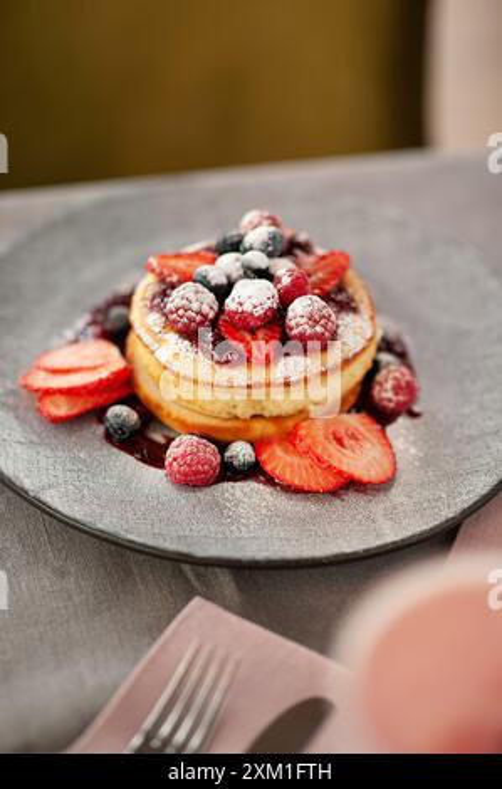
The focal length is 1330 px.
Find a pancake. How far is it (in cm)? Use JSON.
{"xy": [237, 386], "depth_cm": 54.5}
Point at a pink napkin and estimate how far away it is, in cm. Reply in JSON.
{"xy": [247, 695], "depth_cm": 44.4}
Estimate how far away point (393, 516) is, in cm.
50.1
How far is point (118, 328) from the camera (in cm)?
60.3
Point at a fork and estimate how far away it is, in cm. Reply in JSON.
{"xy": [187, 705], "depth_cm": 44.1}
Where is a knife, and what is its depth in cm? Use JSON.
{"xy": [292, 727], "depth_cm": 43.8}
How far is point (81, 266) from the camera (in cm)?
64.1
